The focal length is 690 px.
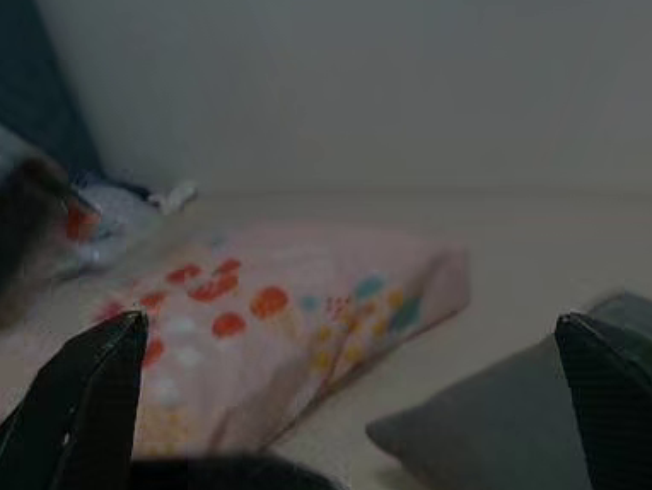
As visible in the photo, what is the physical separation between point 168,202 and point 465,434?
885mm

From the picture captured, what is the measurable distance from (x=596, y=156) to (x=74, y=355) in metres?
0.887

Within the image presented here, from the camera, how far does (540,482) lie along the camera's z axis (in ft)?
1.280

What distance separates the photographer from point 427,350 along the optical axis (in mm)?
669

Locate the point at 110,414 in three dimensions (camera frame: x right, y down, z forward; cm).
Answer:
(-3.0, 2.3, 9.3)

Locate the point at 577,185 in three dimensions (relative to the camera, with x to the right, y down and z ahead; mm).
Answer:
(328, -78, 915)

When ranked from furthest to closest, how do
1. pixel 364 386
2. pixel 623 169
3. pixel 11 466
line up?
pixel 623 169 > pixel 364 386 > pixel 11 466

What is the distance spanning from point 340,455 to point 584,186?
1.752ft

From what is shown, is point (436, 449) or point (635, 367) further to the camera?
point (436, 449)

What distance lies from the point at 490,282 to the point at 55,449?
714 mm

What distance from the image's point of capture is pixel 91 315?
638 mm

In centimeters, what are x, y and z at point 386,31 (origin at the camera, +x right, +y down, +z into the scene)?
(7.9, -28.2, 91.2)

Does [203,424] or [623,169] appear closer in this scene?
[203,424]

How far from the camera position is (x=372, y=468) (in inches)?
21.64

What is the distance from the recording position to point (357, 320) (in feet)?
2.017

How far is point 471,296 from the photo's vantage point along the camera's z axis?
0.738 meters

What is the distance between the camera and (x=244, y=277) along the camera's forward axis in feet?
2.056

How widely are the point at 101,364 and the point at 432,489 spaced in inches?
15.47

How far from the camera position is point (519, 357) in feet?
1.570

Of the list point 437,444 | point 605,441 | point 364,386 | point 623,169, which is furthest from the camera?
point 623,169

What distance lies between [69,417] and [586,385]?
0.075 m

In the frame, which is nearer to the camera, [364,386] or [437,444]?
[437,444]

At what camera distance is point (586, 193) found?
0.905 metres
